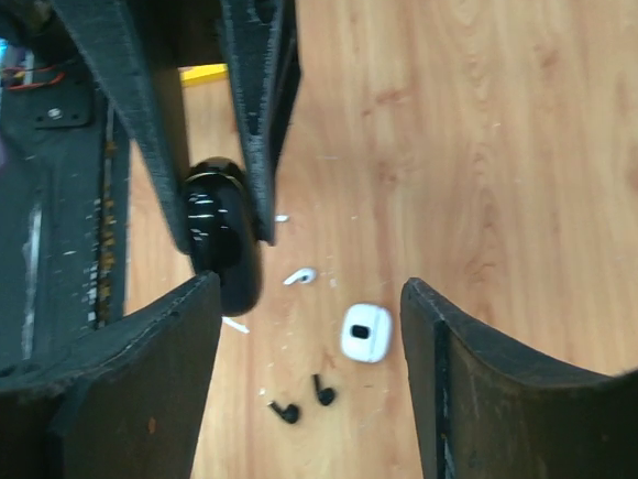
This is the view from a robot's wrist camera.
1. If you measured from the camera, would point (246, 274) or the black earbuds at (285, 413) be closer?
Point (246, 274) is closer.
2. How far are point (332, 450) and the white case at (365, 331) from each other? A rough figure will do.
Around 0.12 meters.
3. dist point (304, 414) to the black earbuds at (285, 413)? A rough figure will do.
0.02 meters or so.
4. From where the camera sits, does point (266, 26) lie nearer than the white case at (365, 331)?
Yep.
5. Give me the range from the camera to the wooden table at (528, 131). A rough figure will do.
Close to 0.50 meters.
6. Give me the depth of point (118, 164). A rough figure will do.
I'd estimate 0.52 meters.
